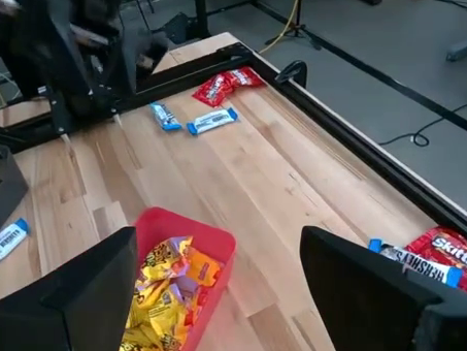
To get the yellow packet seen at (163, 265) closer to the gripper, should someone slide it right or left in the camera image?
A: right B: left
A
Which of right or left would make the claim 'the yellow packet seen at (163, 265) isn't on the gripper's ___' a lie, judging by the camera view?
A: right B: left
B
